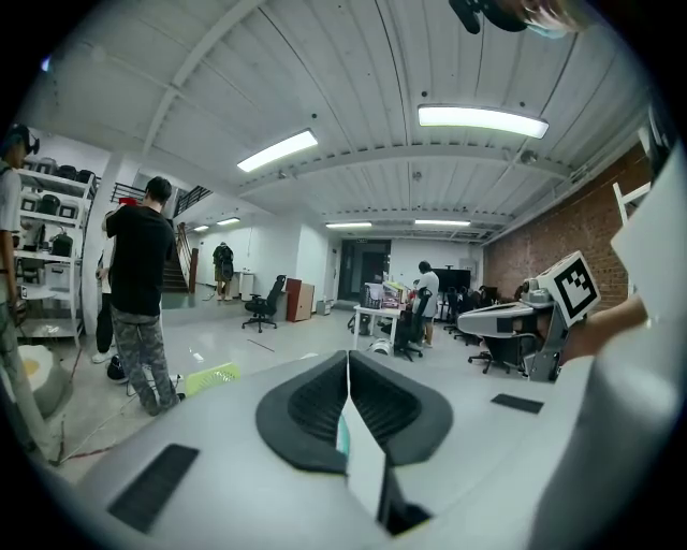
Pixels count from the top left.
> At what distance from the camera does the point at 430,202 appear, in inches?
120.7 in.
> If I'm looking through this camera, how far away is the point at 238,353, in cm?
179.6 cm.
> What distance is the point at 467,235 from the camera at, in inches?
162.4 in.
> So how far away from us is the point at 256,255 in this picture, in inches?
165.1 in.
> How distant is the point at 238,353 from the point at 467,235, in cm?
600.9 cm.
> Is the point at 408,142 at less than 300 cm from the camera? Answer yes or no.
Yes.
